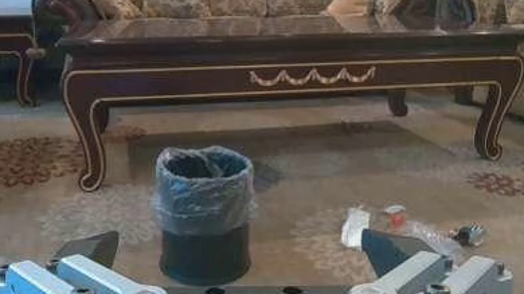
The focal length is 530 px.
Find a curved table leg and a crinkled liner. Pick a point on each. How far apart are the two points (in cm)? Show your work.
Curved table leg: pixel (503, 91), depth: about 200.4 cm
Crinkled liner: pixel (204, 185), depth: about 117.3 cm
Gap in the image plane: about 114.5 cm
Depth gap = 200.4 - 117.3 = 83.1 cm
Distance = sqrt(gap in the image plane^2 + depth gap^2) = sqrt(114.5^2 + 83.1^2) = 141.5 cm
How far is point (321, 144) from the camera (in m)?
2.292
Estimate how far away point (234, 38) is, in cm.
173.2
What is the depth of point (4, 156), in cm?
213.9
